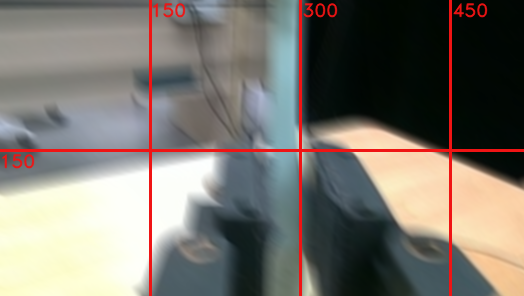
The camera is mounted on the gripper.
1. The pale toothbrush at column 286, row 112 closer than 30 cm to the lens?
yes
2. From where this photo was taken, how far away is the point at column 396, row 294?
It's about 7.1 cm away.
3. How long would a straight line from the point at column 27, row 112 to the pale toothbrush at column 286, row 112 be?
About 145.0 cm apart.
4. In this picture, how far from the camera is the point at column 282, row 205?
Depth: 10.7 cm.
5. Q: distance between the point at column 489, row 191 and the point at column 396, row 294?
My estimate is 41.4 cm.
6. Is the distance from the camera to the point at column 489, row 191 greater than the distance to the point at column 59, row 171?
no
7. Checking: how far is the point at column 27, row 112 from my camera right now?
Roughly 135.2 cm.
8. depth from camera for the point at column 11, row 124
Estimated at 183.9 cm.
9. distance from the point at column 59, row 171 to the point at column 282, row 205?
My estimate is 179.0 cm.
